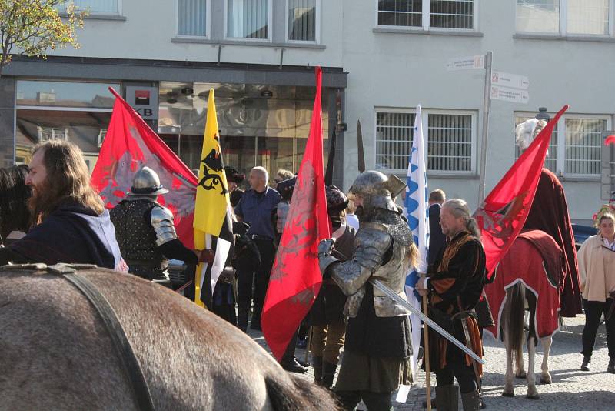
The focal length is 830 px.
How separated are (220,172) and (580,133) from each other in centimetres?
1503

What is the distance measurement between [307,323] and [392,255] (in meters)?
2.52

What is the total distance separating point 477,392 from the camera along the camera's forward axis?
6520 millimetres

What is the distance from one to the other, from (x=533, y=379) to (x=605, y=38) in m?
14.5

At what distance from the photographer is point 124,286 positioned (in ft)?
8.30

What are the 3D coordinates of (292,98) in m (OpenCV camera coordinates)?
(-0.34, -2.43, 18.84)

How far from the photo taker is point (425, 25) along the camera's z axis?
19.6 m

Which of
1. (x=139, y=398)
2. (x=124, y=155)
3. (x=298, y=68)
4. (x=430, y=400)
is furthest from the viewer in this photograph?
(x=298, y=68)

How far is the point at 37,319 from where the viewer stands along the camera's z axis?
2.28 m

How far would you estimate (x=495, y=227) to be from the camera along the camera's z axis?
299 inches

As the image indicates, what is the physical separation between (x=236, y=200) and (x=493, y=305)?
496cm

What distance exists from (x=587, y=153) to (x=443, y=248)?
1498 cm

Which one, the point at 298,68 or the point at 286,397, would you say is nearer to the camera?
the point at 286,397

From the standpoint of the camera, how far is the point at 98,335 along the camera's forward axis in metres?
2.27

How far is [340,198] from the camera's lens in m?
7.49

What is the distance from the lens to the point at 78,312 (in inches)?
90.9

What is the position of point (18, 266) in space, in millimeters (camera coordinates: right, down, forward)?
(-891, 189, 2562)

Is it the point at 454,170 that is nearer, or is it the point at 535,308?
the point at 535,308

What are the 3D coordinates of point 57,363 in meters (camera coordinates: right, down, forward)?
(-0.66, 0.42, 2.21)

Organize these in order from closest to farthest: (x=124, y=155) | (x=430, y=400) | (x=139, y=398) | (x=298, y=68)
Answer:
(x=139, y=398), (x=430, y=400), (x=124, y=155), (x=298, y=68)

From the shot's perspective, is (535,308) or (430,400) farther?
(535,308)

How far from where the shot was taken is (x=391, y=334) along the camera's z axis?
528 cm

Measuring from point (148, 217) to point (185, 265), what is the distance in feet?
4.50
